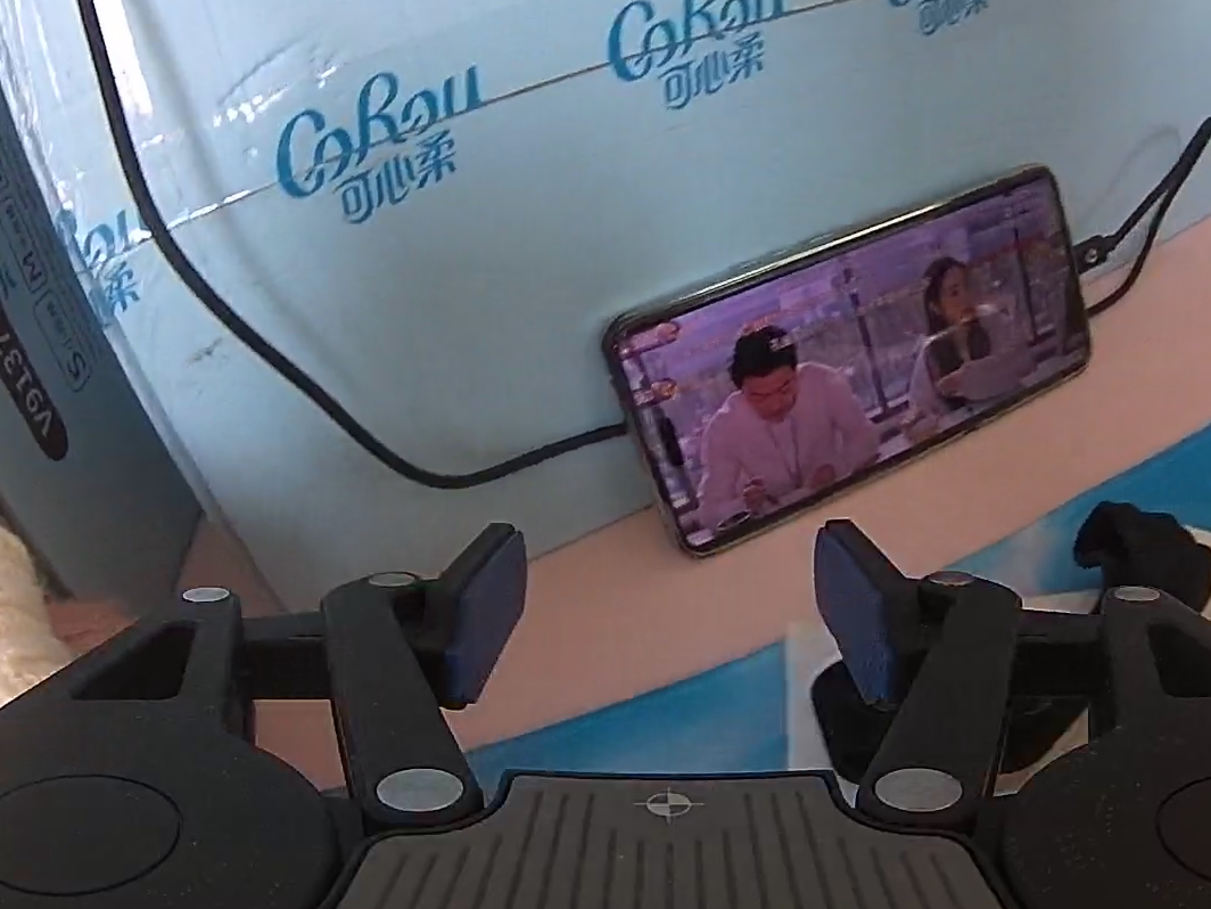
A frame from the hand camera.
Operator: Tell me how wide the phone is.
Robot: 7.6 centimeters
Operator: Please tell me the depth of the phone as seen from the camera.
Robot: 25.4 centimeters
